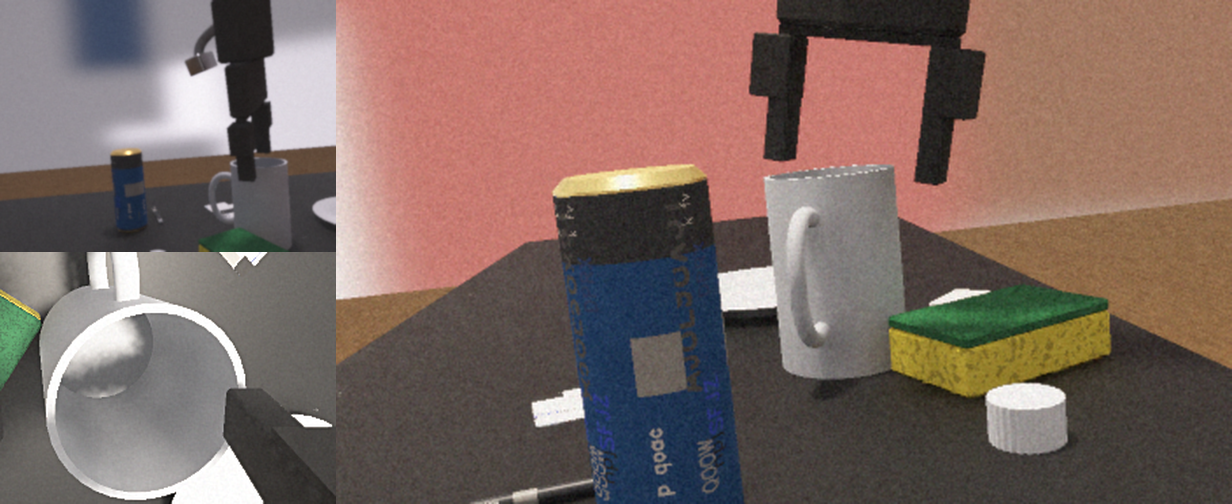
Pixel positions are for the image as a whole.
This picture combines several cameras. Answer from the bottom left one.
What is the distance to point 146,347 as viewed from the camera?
0.253 meters

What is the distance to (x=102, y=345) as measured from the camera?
0.242 m

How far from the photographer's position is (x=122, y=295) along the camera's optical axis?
145 mm

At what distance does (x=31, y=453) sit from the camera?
25.1 centimetres

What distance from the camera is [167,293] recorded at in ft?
0.823

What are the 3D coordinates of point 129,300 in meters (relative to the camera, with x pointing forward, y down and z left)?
(0.145, -0.030, 0.015)

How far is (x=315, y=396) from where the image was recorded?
1.032ft

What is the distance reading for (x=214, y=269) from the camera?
0.257 metres

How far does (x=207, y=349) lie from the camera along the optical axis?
0.168 meters

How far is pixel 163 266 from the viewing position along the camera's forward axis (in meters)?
0.245
